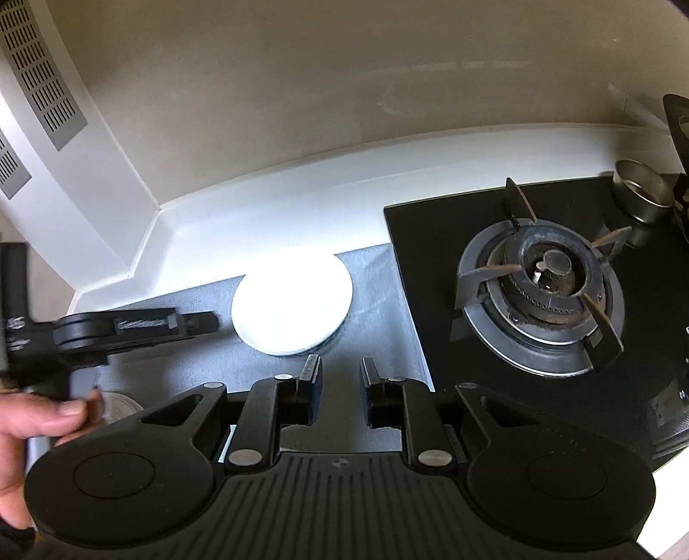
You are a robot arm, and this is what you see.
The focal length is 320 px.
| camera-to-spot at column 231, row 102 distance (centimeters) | 36.7 |
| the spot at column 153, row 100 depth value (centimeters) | 33.9 |
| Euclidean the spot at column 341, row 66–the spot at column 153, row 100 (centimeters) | 26.4 |
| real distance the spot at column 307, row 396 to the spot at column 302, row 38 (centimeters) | 40.7 |
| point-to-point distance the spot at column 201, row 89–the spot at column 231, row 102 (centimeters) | 4.8 |
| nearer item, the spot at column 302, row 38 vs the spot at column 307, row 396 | spot at column 307, row 396 |
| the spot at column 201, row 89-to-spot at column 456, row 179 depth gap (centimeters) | 9.3 |
